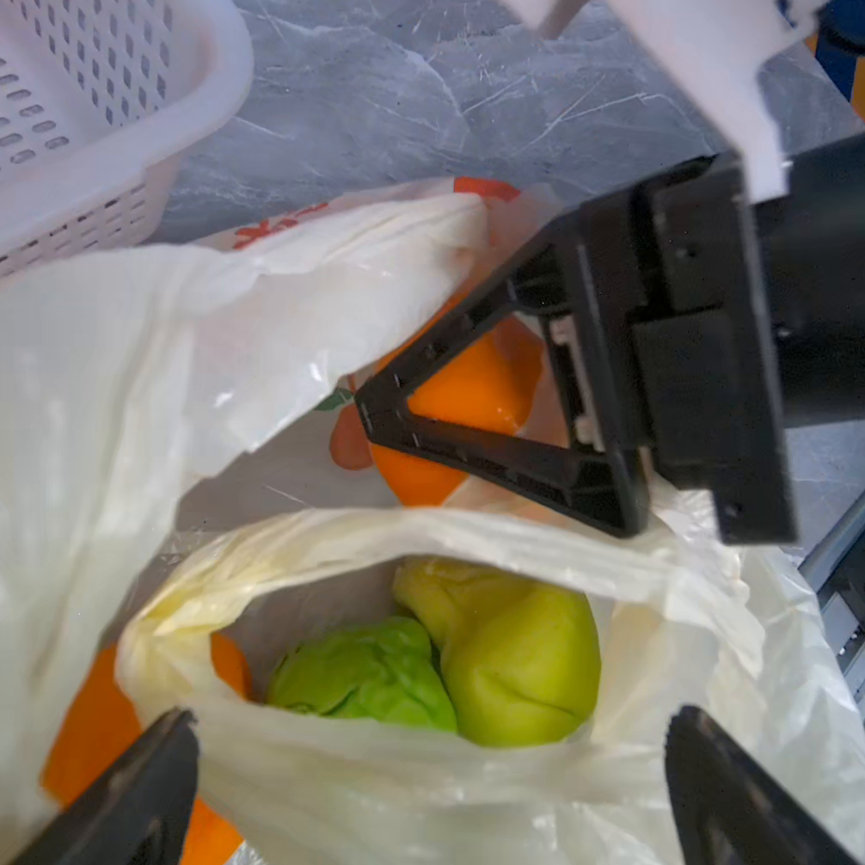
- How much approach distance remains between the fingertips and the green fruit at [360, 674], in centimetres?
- 8.6 centimetres.
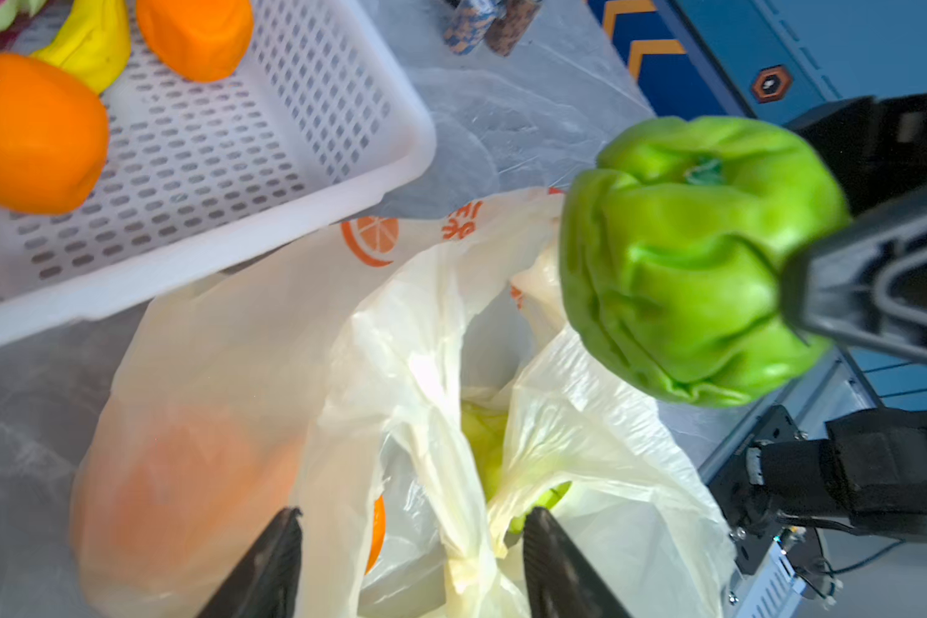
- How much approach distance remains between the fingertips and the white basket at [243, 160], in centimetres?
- 26.0 centimetres.
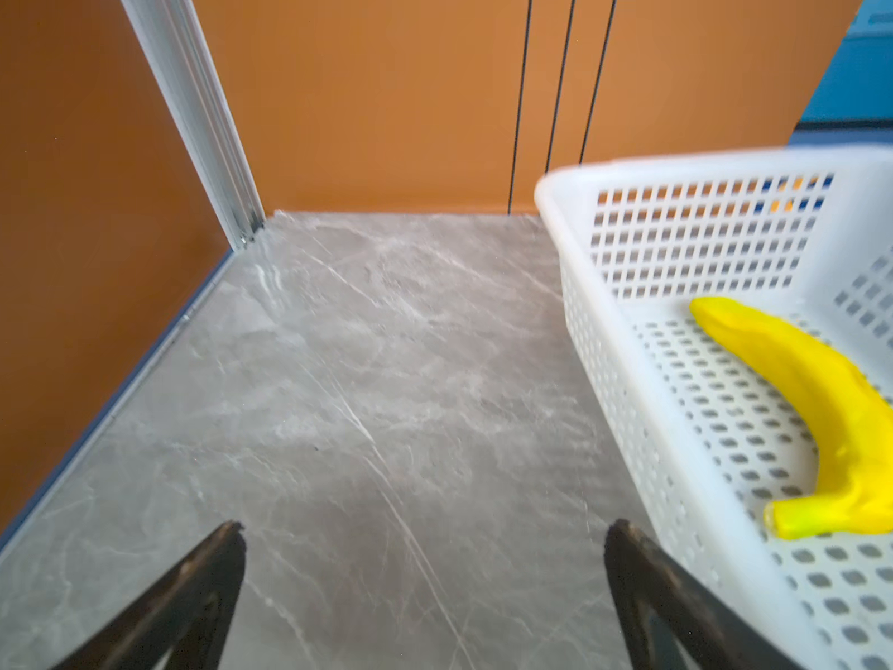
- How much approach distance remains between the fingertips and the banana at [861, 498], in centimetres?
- 6.0 centimetres.
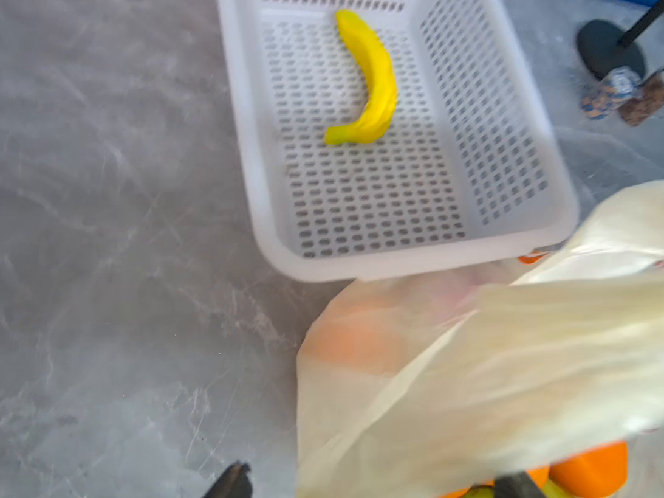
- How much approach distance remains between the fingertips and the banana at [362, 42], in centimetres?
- 41.0 centimetres.
